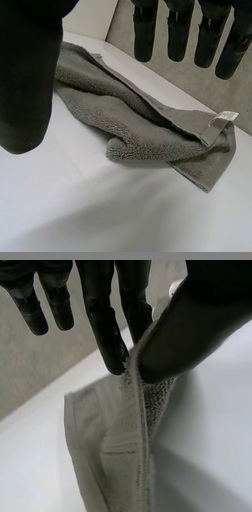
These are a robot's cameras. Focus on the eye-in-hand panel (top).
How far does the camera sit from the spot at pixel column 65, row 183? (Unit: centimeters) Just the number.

23.5

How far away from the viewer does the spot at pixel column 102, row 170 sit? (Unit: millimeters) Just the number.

267

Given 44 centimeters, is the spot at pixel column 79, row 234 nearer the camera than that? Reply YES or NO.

YES

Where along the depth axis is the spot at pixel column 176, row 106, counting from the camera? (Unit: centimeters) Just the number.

58.2

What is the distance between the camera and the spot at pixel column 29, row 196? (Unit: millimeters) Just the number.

211

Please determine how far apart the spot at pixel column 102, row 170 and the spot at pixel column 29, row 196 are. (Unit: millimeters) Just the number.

86

